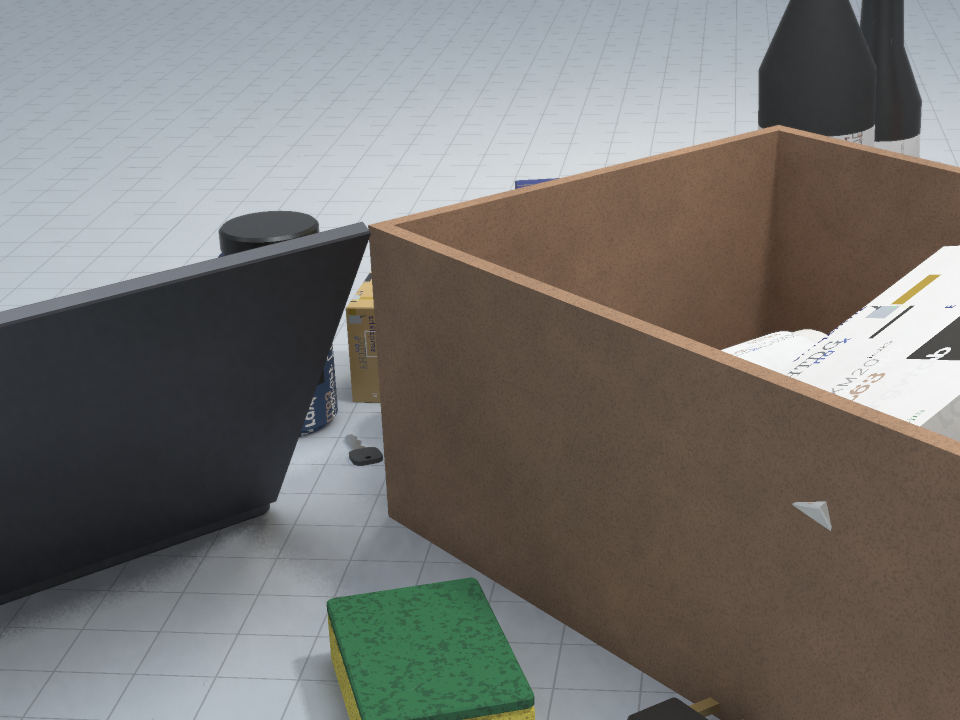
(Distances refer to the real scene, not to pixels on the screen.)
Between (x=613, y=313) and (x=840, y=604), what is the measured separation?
0.167 meters

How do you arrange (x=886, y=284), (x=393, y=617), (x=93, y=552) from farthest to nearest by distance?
(x=886, y=284) → (x=93, y=552) → (x=393, y=617)

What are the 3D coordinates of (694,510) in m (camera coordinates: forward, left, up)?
(0.767, -0.093, -0.065)

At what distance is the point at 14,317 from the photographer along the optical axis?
29.50 inches

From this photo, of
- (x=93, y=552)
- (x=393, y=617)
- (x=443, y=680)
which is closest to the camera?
(x=443, y=680)

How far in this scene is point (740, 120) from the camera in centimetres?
181.0

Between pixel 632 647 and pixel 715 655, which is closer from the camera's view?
pixel 715 655

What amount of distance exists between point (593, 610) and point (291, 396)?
0.645ft

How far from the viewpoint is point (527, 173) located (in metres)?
1.657

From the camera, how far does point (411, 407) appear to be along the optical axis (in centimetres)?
94.3

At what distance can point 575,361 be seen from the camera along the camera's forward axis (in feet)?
2.662

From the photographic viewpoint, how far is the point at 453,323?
0.888 meters

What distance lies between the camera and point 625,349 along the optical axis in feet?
2.554

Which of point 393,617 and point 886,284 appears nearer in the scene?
point 393,617

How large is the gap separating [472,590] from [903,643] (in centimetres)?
23.1

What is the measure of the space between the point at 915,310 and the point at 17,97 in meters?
1.467

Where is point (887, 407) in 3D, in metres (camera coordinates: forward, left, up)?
(0.749, -0.172, -0.020)

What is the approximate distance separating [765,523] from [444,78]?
1396mm

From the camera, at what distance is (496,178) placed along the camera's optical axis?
164.5 centimetres

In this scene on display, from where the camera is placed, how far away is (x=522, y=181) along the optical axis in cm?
131.0

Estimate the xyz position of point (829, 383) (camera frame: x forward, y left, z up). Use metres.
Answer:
(0.809, -0.159, -0.011)

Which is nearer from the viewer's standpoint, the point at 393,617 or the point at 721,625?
the point at 721,625

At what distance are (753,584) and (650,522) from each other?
0.066 metres
